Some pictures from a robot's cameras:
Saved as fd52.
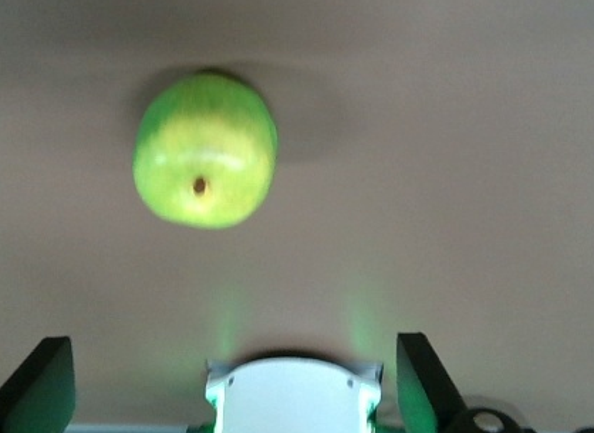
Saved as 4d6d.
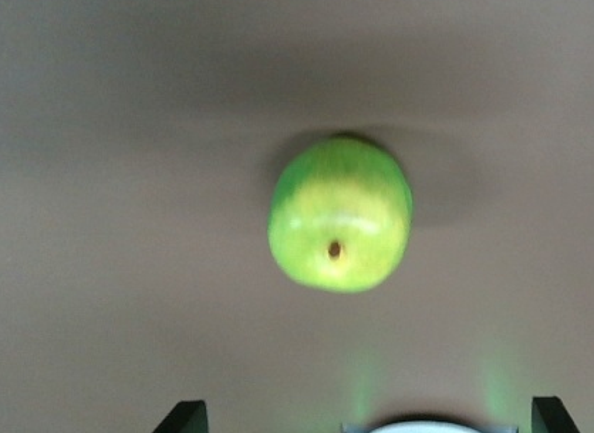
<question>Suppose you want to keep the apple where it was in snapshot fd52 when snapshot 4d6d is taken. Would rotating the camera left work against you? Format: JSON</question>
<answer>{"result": "yes"}</answer>
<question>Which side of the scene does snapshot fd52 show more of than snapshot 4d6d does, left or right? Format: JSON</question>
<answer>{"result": "right"}</answer>
